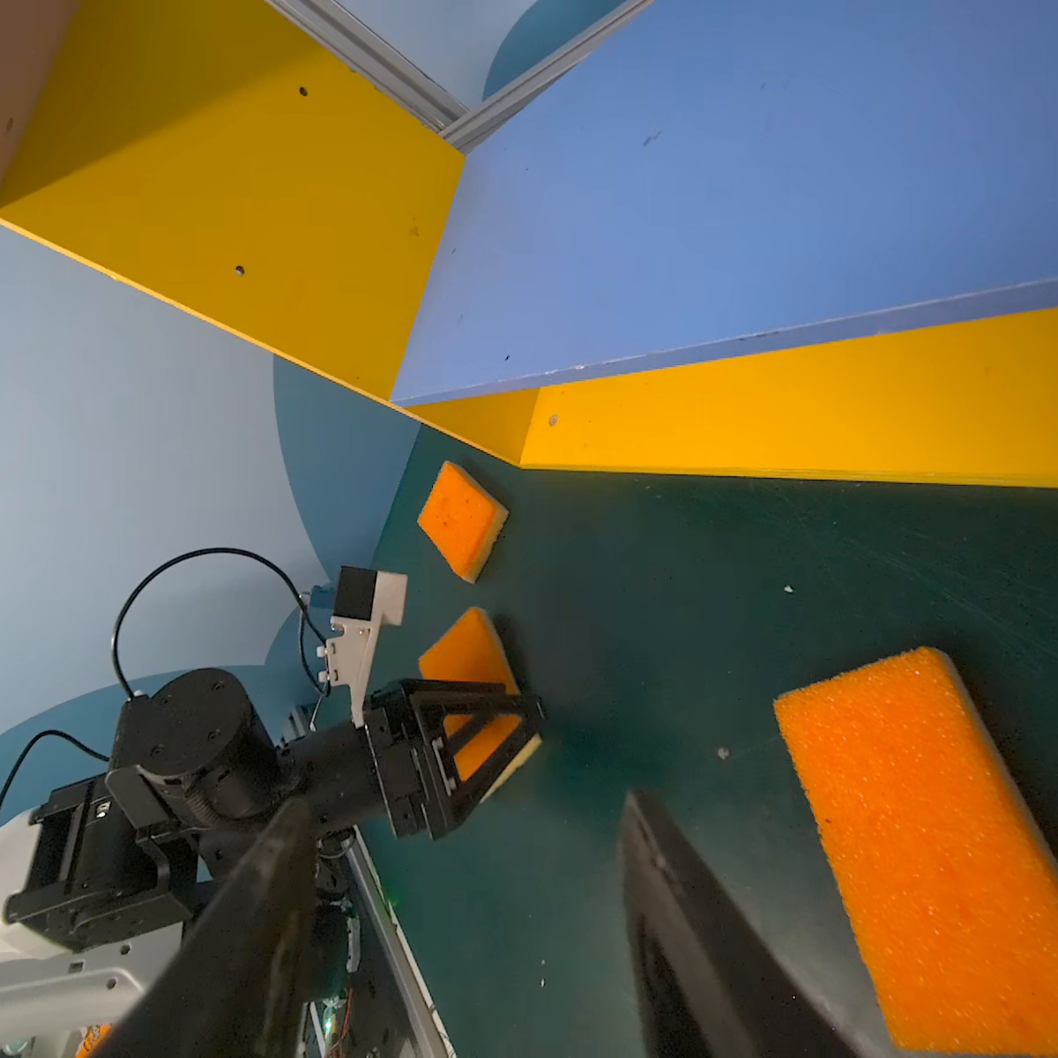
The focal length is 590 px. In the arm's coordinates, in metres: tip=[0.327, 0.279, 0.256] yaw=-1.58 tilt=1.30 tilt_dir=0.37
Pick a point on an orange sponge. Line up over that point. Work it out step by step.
Orange sponge: pixel (982, 953)
Where the gripper would land: (971, 886)
Offset right in the image ≈ -0.005 m
Offset up in the image ≈ -0.017 m
Image right, in the arm's axes = (cos(yaw), sin(yaw)) = (cos(-1.58), sin(-1.58)) = (-0.009, -1.000)
Image up, in the arm's axes = (-sin(yaw), cos(yaw)) = (1.000, -0.009)
Move = offset right × image right + offset up × image up = -0.005 × (-0.009, -1.000) + (-0.017) × (1.000, -0.009) = (-0.017, 0.005) m
Goal = tip + move = (0.327, 0.279) + (-0.017, 0.005) = (0.310, 0.284) m
Distance to move = √((-0.017)² + 0.005²) = 0.018 m
Lined up already (within 0.02 m)? 0.018 < 0.02, so yes
